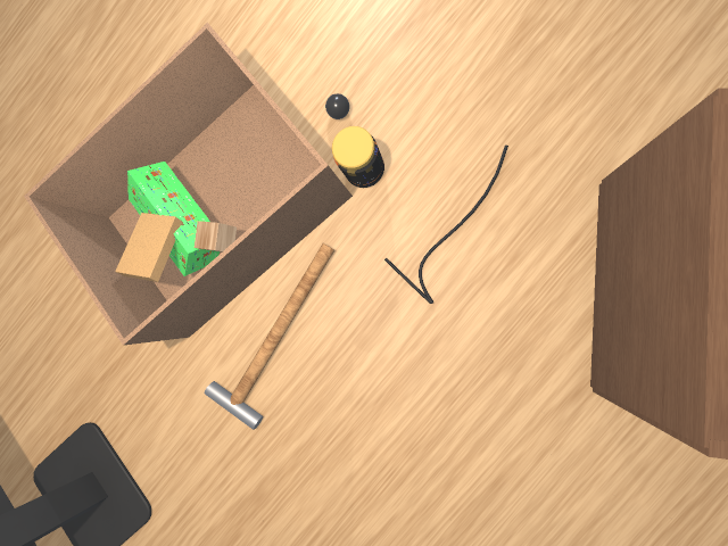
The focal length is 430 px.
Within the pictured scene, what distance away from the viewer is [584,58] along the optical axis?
0.715 metres

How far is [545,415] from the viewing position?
2.240 ft

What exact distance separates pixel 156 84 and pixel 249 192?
0.731 ft

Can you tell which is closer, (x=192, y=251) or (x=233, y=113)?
(x=192, y=251)

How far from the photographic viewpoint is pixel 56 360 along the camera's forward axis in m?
0.848

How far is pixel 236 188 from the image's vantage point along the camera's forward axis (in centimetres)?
80.5

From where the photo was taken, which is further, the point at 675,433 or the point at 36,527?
the point at 36,527

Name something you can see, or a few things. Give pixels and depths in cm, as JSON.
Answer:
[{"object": "ball", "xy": [337, 106], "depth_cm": 74.2}, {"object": "jar", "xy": [358, 156], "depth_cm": 65.5}, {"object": "cube", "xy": [214, 236], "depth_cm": 69.2}]

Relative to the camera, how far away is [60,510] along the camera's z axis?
710 mm

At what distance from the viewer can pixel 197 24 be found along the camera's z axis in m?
0.850

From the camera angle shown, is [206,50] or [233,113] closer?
[206,50]

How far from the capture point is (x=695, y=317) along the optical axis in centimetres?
40.8

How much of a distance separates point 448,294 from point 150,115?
57.7 centimetres

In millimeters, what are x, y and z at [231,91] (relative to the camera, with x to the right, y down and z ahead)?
(-243, -333, 791)

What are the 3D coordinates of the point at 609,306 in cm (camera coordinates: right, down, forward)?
(35.3, 4.8, 62.0)

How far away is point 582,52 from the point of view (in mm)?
716

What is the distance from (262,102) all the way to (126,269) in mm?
384

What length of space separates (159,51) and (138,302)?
508 millimetres
